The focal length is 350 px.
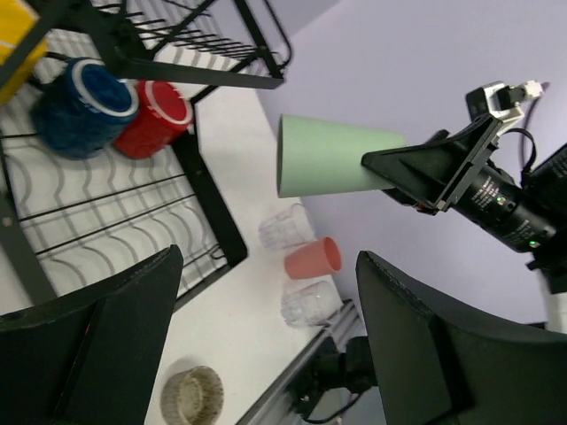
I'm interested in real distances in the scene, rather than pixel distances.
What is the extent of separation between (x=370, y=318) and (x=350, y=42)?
0.873 m

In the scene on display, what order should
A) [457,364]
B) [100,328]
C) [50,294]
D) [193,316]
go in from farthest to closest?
[193,316], [50,294], [100,328], [457,364]

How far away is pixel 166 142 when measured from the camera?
0.485 m

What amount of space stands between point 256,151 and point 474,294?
614mm

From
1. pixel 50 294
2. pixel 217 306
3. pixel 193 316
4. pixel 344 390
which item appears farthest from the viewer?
pixel 344 390

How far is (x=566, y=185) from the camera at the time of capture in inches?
12.46

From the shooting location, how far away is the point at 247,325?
23.26 inches

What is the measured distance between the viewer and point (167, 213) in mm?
511

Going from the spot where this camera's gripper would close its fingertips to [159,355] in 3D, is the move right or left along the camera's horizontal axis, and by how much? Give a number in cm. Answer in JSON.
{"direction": "left", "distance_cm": 3.9}

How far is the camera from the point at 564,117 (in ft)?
2.262

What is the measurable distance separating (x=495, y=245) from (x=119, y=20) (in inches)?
32.45

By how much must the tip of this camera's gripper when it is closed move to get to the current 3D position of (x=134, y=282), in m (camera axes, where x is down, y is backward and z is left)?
(0.003, 0.046, 0.038)

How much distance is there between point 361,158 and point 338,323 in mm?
605

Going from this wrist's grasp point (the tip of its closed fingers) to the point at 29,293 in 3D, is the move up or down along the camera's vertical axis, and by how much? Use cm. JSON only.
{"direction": "down", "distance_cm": 5.9}

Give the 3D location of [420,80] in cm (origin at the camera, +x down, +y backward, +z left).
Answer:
(-31.0, -79.3, -31.8)

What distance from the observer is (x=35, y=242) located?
1.195ft

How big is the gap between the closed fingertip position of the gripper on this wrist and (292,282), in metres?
0.618

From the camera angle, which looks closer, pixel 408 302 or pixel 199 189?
pixel 408 302

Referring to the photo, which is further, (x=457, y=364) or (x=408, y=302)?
(x=408, y=302)

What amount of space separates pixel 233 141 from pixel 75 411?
718 mm

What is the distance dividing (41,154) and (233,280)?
1.104 ft

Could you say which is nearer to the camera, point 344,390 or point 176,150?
point 176,150

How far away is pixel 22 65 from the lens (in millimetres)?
304

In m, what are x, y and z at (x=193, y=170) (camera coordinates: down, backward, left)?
(-0.071, -0.552, 0.141)

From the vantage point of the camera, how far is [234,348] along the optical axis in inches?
21.54

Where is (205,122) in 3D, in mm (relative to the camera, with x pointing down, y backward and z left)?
(-186, -698, 155)

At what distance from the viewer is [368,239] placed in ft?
2.954
